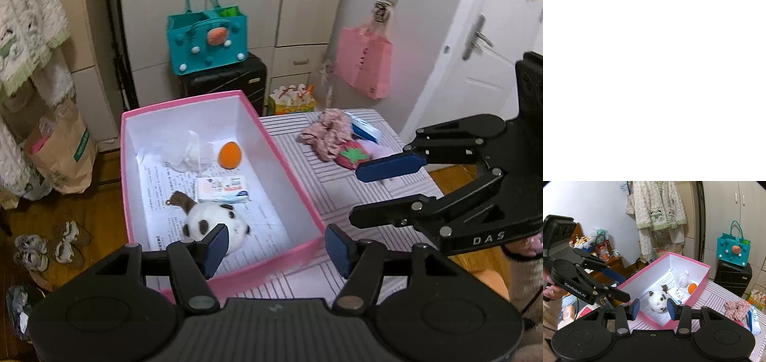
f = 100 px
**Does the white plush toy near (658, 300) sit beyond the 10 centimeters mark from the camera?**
Yes.

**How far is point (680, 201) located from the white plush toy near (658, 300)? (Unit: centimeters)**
105.5 centimeters.

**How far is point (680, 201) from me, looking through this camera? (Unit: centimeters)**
84.3 centimeters.

